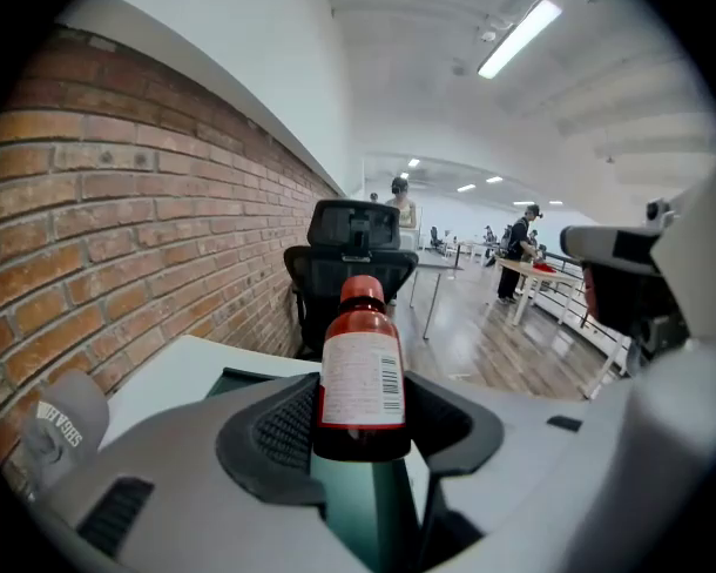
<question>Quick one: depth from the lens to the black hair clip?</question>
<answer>not in this picture</answer>
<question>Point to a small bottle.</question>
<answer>(362,363)</answer>
